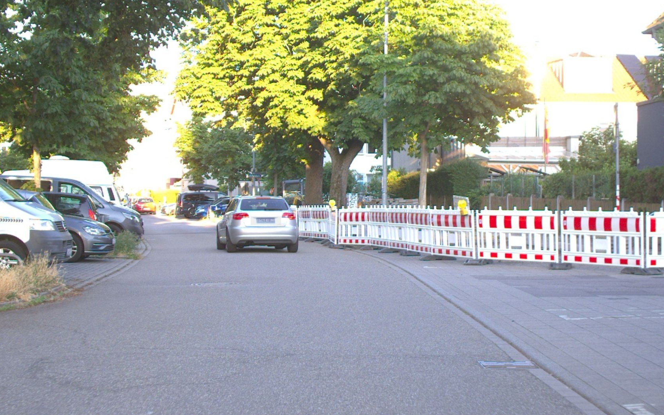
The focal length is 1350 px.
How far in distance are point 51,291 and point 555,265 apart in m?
11.8

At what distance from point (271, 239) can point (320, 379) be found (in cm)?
2146

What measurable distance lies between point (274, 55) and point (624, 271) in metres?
28.0

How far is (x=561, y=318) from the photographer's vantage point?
1635 cm

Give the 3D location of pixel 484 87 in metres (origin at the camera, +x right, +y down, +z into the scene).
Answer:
(4.00, -3.14, 35.56)

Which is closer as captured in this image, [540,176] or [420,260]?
[420,260]

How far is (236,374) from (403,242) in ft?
74.1

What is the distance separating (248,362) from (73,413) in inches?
121

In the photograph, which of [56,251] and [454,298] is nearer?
[454,298]

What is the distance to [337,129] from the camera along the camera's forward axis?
52273 millimetres

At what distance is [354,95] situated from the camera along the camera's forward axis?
52.6 metres

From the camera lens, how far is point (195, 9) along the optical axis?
68.5ft

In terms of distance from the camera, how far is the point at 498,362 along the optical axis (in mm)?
12472

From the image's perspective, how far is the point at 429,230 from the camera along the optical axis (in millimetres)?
30931

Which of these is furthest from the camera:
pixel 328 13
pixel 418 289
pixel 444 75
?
pixel 328 13

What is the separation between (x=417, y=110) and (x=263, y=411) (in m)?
28.6

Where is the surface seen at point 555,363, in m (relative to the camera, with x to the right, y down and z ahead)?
(2.01, 1.40, 12.22)

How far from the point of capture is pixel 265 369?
1137cm

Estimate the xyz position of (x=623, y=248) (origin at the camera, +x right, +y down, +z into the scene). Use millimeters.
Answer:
(5317, 740, 24725)

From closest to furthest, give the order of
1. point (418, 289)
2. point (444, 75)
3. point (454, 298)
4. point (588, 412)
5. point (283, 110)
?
point (588, 412)
point (454, 298)
point (418, 289)
point (444, 75)
point (283, 110)

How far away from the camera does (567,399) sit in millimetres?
10226

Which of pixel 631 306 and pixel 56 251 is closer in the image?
pixel 631 306

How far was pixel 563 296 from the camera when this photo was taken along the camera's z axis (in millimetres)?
19814
